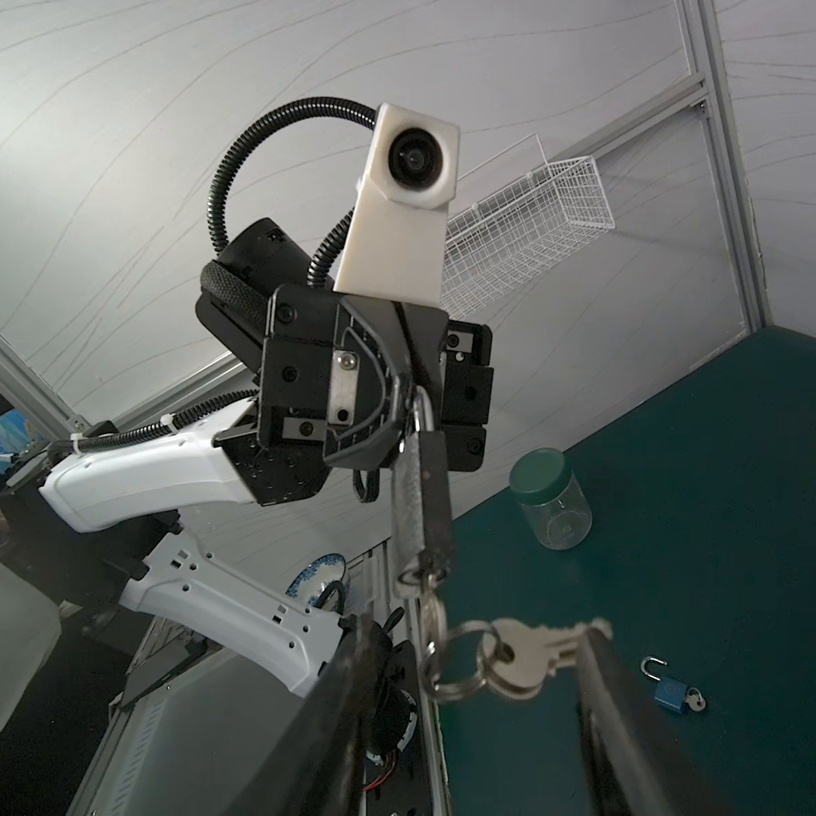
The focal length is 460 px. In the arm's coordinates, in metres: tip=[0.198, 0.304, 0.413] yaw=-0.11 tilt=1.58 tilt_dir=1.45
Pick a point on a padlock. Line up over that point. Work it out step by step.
Padlock: pixel (422, 487)
Spot straight below the gripper: below the image
Error right in the image ≈ 0.000 m
Error up in the image ≈ 0.022 m
Image right, in the arm's axes = (cos(yaw), sin(yaw)) = (cos(-0.11), sin(-0.11)) = (0.994, -0.110)
Image up, in the arm's axes = (-sin(yaw), cos(yaw)) = (0.110, 0.994)
Move = error right · image right + error up · image up = 0.000 · (0.994, -0.110) + 0.022 · (0.110, 0.994) = (0.002, 0.022) m
Target = tip + move = (0.198, 0.304) + (0.002, 0.022) = (0.200, 0.326) m
Distance to move = √(0.002² + 0.022²) = 0.022 m
Lined up before the move (within 0.02 m)? 0.022 ≥ 0.02, so no
